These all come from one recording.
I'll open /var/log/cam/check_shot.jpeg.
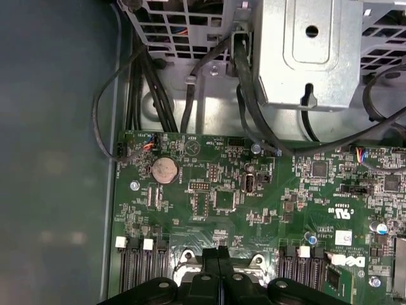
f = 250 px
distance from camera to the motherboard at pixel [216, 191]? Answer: 20.1 centimeters
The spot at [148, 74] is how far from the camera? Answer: 21.0 centimeters
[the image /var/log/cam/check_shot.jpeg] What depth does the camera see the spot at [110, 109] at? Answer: 18.8 centimeters
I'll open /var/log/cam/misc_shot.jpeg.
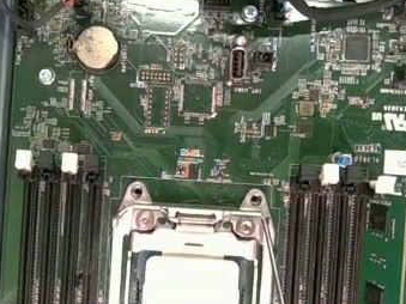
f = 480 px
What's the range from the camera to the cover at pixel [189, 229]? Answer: 21.8 centimeters
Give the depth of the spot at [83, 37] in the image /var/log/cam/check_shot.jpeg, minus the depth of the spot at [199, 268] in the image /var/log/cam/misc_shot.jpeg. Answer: -7.3 centimeters
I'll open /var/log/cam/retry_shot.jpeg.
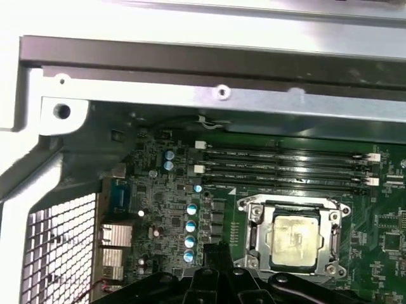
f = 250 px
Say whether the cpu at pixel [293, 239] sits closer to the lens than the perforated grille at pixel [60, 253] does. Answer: No
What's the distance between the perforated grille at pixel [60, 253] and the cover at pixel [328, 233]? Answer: 20.7 centimeters
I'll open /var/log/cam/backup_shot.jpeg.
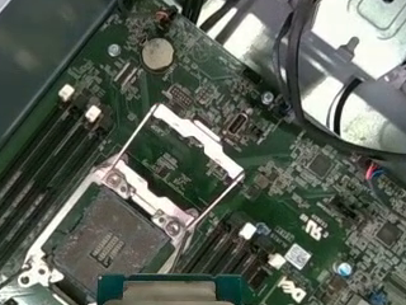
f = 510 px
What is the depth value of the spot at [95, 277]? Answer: 30.4 centimeters
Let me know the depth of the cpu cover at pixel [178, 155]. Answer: 31.5 centimeters
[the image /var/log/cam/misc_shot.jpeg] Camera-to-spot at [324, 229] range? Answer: 22.5 centimeters
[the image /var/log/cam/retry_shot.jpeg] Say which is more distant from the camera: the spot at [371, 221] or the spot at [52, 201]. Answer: The spot at [371, 221]
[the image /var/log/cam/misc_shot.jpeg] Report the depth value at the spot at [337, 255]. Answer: 22.4 centimeters
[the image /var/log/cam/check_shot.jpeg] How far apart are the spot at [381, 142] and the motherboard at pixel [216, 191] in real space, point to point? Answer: 14.5 centimeters
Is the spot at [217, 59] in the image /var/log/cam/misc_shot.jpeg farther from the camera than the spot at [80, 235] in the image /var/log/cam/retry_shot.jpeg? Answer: Yes
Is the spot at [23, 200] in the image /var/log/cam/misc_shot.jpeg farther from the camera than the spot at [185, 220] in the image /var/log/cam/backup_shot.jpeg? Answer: No
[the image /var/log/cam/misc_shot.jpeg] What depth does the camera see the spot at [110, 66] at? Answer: 22.0 centimeters
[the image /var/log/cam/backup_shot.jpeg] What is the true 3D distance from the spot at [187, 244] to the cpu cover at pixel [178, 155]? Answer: 5.5 centimeters
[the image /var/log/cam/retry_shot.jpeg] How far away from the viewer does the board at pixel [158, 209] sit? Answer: 22.5 centimeters
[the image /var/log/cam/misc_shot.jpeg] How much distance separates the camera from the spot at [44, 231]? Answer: 21.7 centimeters
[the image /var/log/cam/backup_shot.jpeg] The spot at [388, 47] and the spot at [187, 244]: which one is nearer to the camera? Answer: The spot at [388, 47]
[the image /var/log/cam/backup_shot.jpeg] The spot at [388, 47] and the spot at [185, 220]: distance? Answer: 14.6 centimeters
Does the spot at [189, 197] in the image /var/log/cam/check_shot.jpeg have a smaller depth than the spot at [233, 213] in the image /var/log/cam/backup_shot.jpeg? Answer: Yes
